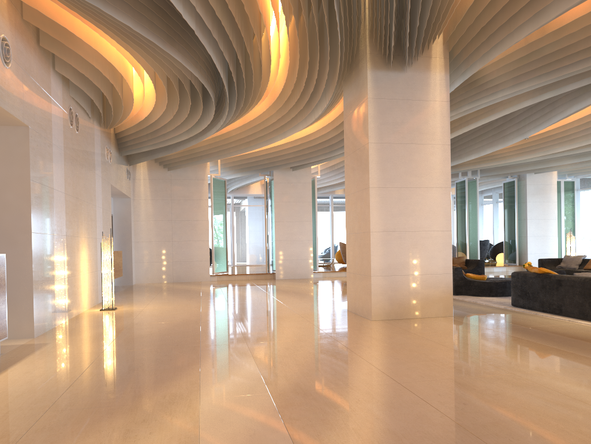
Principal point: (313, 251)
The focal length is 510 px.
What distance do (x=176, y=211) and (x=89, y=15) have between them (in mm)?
10355

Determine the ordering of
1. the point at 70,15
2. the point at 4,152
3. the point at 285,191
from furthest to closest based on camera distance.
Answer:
1. the point at 285,191
2. the point at 70,15
3. the point at 4,152

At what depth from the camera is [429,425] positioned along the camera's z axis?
9.92 feet

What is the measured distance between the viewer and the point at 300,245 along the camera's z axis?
16744 millimetres

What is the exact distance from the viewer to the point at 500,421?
3.07 meters

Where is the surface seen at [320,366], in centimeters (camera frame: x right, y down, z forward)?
(6, 102, 456)

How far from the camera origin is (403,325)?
22.2 feet

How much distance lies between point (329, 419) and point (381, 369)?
134 cm

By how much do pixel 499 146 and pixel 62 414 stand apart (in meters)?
12.6

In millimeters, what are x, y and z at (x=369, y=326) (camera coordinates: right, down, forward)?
(729, 982, 6682)

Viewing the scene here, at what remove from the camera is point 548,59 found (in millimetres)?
7474

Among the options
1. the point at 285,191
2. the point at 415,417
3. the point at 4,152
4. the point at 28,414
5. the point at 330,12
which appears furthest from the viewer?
the point at 285,191

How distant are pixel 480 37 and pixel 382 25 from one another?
1.30 m

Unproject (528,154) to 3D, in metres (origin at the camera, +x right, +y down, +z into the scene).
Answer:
(6.23, -2.80, 14.83)

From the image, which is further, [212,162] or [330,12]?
[212,162]

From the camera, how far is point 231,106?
9.81 metres

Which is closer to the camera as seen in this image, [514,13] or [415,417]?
[415,417]

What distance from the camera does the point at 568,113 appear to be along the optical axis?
9.87 m

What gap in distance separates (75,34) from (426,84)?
4836 millimetres

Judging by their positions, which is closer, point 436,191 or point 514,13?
point 514,13

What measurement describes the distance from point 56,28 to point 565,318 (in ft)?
25.6

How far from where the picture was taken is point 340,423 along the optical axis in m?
3.08

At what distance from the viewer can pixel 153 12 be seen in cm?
587
